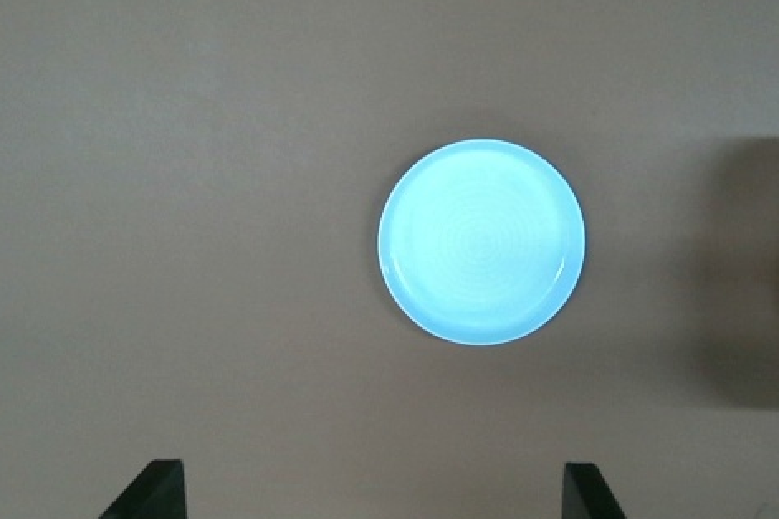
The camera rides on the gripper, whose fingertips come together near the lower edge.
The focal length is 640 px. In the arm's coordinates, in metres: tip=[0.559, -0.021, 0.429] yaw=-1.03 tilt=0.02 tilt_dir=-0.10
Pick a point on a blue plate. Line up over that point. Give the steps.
Blue plate: at (483, 223)
Spot straight below the gripper: (397, 292)
Gap right in the image ~ 0.080 m
Gap up in the image ~ 0.060 m
Image right, in the arm's axes = (cos(yaw), sin(yaw)) = (cos(-1.03), sin(-1.03)) = (0.515, -0.857)
Image up, in the arm's axes = (-sin(yaw), cos(yaw)) = (0.857, 0.515)
Move = gap right * image right + gap up * image up = 0.080 * (0.515, -0.857) + 0.060 * (0.857, 0.515) = (0.093, -0.038) m
Target = tip + move = (0.559, -0.021) + (0.093, -0.038) = (0.652, -0.059) m
Length of the move = sqrt(0.093**2 + (-0.038)**2) = 0.100 m
Lined up before moving (within 0.02 m)? 0.100 >= 0.02, so no
